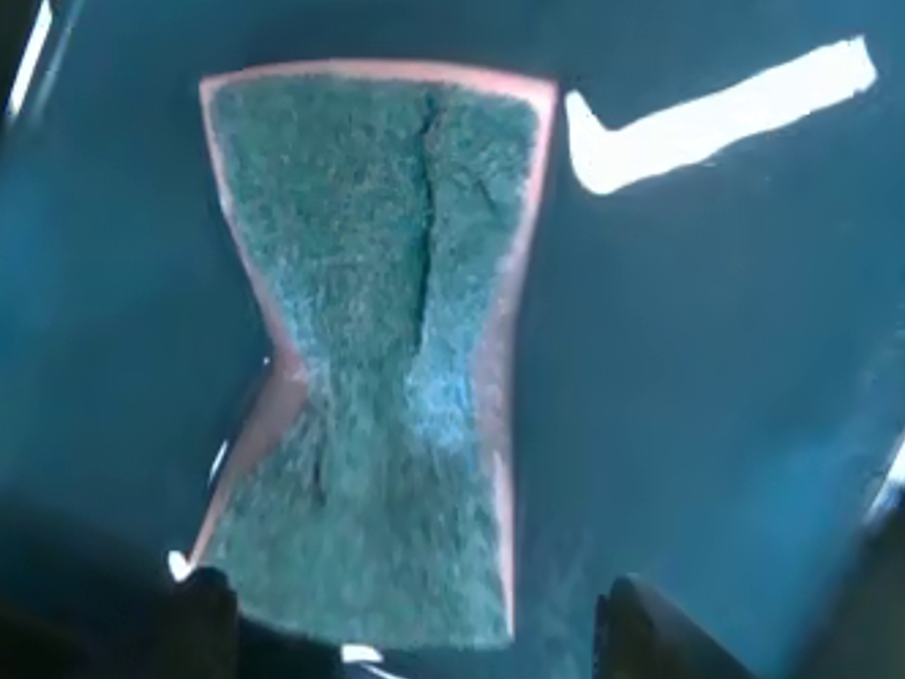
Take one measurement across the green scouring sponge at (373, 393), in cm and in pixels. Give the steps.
True span ≈ 8.9 cm
Opposite edges: (369, 644), (379, 63)
Apparent span = sqrt((379 - 369)^2 + (644 - 63)^2) = 581 px
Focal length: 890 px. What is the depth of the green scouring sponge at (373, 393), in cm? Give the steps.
Distance from the camera = focal length * true span / apparent span = 890 * 8.9 / 581 = 13.6 cm
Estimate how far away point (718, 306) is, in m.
0.154
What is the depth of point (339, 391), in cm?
13.5
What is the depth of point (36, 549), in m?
0.165
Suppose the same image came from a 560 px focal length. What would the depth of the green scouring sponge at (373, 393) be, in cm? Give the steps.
Distance from the camera = focal length * true span / apparent span = 560 * 8.9 / 581 = 8.6 cm
